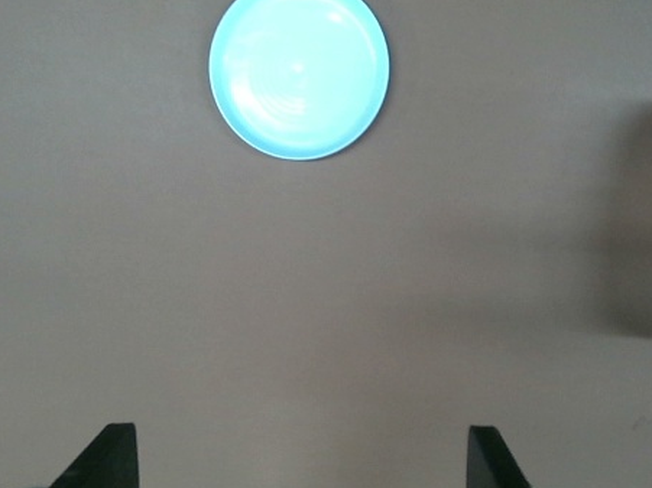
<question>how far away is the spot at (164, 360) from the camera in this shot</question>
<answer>~25.7 inches</answer>
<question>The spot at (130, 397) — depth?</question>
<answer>~26.1 inches</answer>
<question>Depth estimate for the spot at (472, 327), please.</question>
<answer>~24.6 inches</answer>
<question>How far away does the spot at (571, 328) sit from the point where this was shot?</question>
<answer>~24.3 inches</answer>
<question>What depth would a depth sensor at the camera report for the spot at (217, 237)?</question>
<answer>~24.7 inches</answer>
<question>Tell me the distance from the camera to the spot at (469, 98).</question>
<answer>~23.1 inches</answer>
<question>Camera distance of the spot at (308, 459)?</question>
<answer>~26.0 inches</answer>
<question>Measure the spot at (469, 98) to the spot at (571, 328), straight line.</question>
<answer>~10.9 inches</answer>
